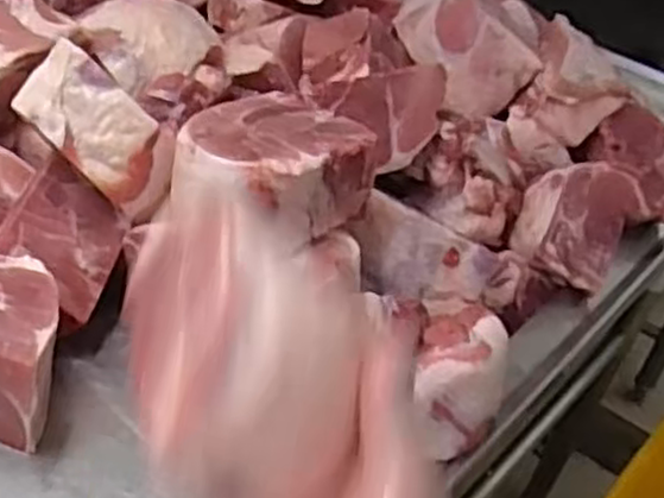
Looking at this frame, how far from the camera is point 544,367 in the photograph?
782mm

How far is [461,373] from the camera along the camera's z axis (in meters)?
0.672

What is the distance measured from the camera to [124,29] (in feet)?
2.689

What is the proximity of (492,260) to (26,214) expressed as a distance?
1.351 feet

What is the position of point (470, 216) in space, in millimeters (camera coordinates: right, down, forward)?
(125, -29, 819)

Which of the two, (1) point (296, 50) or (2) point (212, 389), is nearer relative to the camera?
(2) point (212, 389)

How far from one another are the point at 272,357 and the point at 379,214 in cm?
43.1

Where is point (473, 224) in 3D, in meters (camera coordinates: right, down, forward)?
(0.128, -0.023, 0.822)

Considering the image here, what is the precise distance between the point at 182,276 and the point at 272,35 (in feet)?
1.825

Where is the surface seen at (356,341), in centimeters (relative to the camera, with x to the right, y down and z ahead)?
(1.0, 4.0, 38.1)

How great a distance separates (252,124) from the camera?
0.698 meters

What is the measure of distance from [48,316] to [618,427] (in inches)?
54.01

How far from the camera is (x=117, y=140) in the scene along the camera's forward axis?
0.672m

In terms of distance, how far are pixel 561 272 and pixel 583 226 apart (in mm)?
53

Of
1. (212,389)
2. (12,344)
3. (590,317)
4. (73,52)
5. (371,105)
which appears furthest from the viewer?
(590,317)

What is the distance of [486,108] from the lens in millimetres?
935

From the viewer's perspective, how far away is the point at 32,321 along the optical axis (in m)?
0.589

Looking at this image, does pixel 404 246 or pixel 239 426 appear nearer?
pixel 239 426

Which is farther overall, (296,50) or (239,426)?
(296,50)

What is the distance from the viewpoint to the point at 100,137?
669 millimetres

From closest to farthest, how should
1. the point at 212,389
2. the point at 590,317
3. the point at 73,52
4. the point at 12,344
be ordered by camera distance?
the point at 212,389 → the point at 12,344 → the point at 73,52 → the point at 590,317

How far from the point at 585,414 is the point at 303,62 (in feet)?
3.254

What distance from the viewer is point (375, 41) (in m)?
0.896
